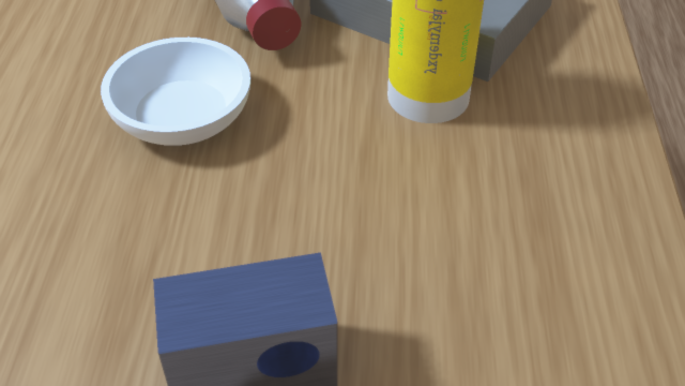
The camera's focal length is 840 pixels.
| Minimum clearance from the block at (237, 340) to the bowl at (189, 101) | 4.5 inches |
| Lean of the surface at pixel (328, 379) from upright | 0° |
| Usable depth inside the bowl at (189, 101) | 0.8 inches |
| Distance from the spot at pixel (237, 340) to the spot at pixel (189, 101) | 7.9 inches |
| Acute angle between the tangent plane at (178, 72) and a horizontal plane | 46° |
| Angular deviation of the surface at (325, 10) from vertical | 0° |
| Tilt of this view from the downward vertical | 43° |
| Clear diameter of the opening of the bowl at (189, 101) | 2.8 inches |
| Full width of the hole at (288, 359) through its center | 1.0 inches |
